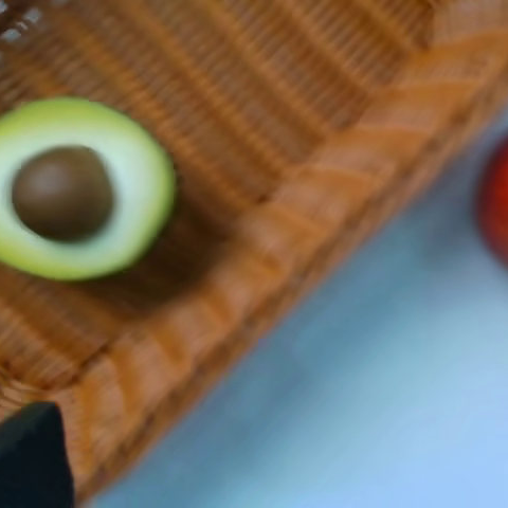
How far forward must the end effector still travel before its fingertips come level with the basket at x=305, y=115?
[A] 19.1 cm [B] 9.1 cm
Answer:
[A]
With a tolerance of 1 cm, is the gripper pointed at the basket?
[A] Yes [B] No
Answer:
[B]
